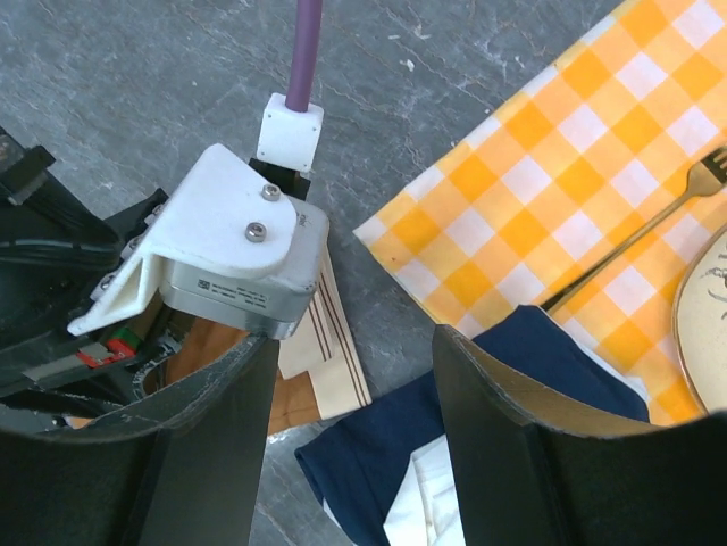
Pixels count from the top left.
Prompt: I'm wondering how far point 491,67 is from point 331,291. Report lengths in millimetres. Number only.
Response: 192

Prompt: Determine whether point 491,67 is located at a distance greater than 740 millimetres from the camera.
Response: nope

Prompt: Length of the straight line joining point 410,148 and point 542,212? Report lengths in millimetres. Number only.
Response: 100

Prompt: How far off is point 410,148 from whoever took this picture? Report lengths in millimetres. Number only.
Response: 310

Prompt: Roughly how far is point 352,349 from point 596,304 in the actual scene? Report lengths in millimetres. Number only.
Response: 168

